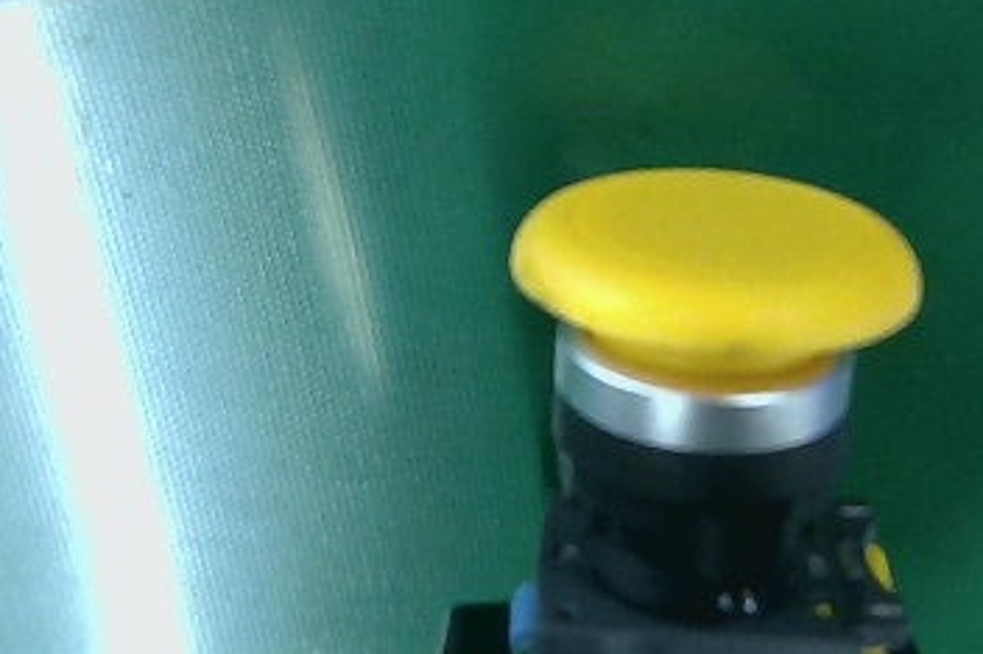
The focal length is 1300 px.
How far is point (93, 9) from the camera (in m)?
0.15
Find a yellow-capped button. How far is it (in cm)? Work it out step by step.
Position in the image: (713, 280)
Endpoints: (515, 278), (920, 278)
Size in pixels = 920 − 515 = 405 px
Physical size ≈ 4.2 cm
Distance = focal length × physical size ÷ size in pixels = 1300 × 4.2 ÷ 405 = 13.5 cm
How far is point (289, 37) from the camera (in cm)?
15.5
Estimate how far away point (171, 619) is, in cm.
17.6
